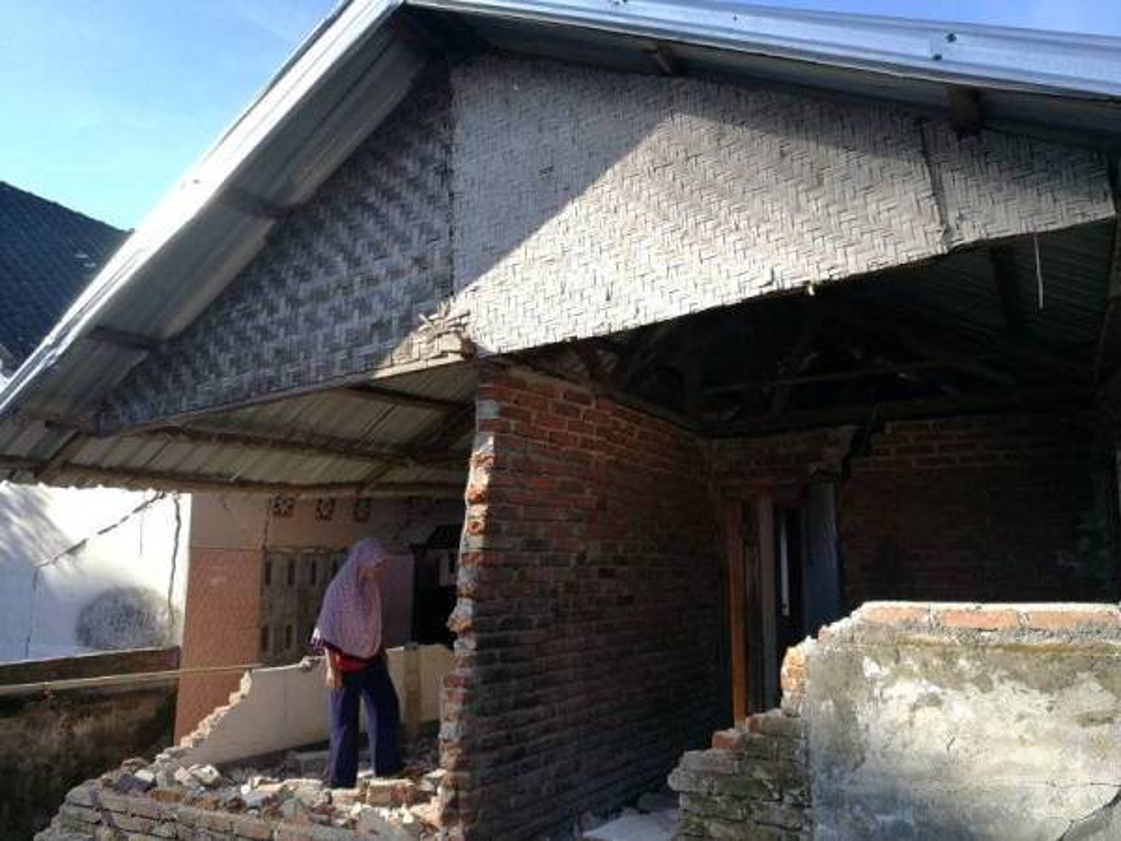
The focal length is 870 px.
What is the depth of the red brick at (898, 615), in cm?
278.5
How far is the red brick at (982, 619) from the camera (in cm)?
265.9
